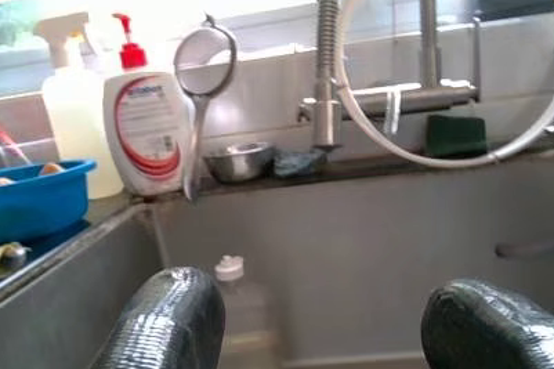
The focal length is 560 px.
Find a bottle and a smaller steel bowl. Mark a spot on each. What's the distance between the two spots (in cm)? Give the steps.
Bottle: pixel (73, 90), depth ≈ 60.8 cm
Smaller steel bowl: pixel (239, 163), depth ≈ 60.2 cm
Difference across the image ≈ 20.1 cm
Depth difference = 60.8 − 60.2 = 0.6 cm
Total distance = √(difference across the image² + depth difference²) = √(20.1² + 0.6²) = 20.1 cm
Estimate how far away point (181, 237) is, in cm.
63.0
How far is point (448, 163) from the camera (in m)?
0.549
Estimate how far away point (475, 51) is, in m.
0.561
